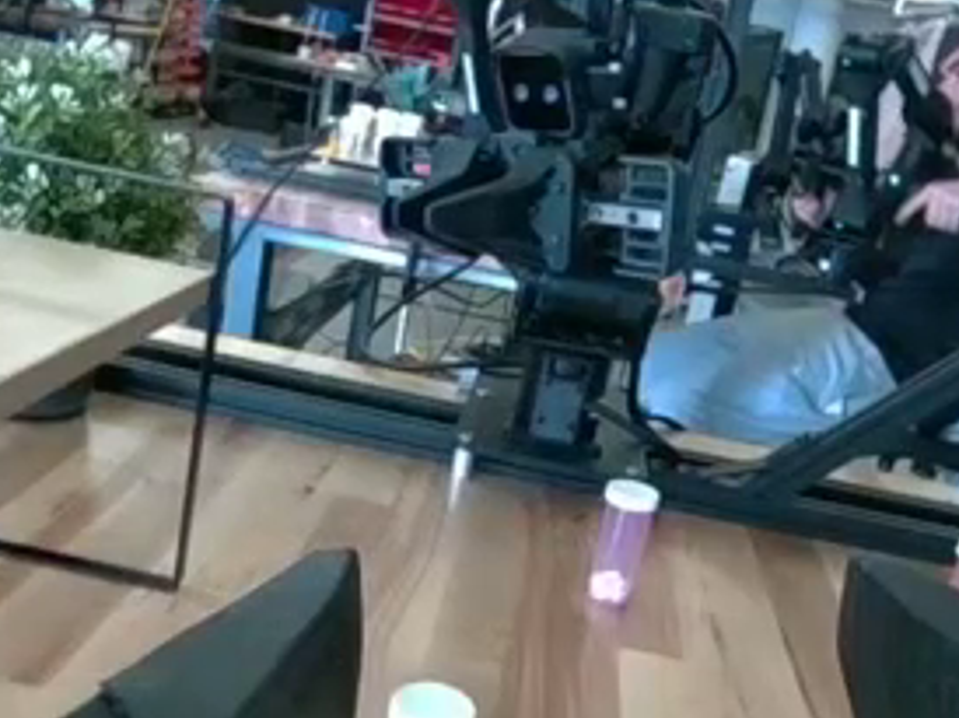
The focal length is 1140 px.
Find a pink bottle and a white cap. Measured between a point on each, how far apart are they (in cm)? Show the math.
Pink bottle: at (628, 520), depth ≈ 57.3 cm
White cap: at (432, 712), depth ≈ 35.0 cm
Offset in the image plane ≈ 9.0 cm
Depth offset = 57.3 - 35.0 = 22.3 cm
Straight-line distance = √(offset in the image plane² + depth offset²) = √(9.0² + 22.3²) = 24.0 cm
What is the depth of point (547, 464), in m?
0.72
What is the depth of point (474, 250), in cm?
63.7
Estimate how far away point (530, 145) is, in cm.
60.7
